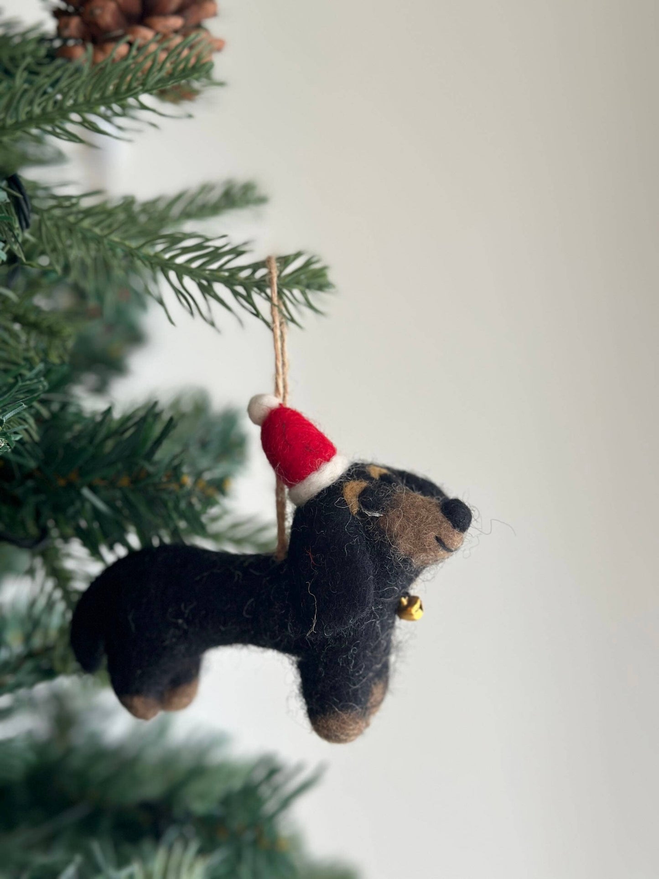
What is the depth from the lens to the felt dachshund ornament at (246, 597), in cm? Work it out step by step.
Edge pixels: (302, 414), (141, 718)
True size across the view ≈ 13.3 cm
Apparent size = √((302 − 141)² + (718 − 414)²) = 344 px
Focal length ≈ 730 px
Depth = focal length × true size / apparent size = 730 × 13.3 / 344 = 28.2 cm
